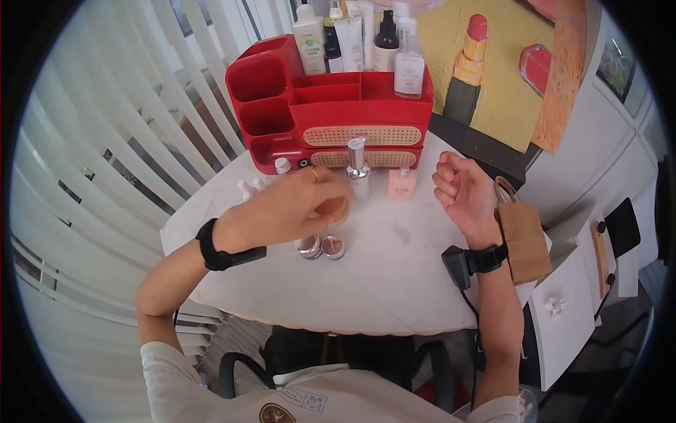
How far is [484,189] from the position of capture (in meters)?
0.240

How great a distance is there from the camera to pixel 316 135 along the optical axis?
1.145ft

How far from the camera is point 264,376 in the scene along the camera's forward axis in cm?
52.1

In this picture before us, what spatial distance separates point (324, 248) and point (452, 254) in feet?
0.654

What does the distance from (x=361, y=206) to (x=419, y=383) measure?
1036mm

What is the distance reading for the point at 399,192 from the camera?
0.373 metres

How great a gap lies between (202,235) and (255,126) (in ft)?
0.841

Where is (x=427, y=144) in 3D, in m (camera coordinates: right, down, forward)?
(0.191, -0.150, 0.451)

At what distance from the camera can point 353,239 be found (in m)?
0.377

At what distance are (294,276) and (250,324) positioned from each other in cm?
90.6

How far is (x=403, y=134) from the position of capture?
32.8 cm

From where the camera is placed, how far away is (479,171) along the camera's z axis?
0.239 m

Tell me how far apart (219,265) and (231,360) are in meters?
0.434

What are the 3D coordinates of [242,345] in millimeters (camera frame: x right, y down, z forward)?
(-534, 722, 904)

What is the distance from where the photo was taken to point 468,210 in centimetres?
26.8

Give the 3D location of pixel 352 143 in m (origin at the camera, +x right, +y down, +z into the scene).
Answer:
(0.014, -0.093, 0.292)

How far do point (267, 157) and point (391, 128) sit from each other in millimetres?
274

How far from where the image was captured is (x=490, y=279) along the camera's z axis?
0.247 meters
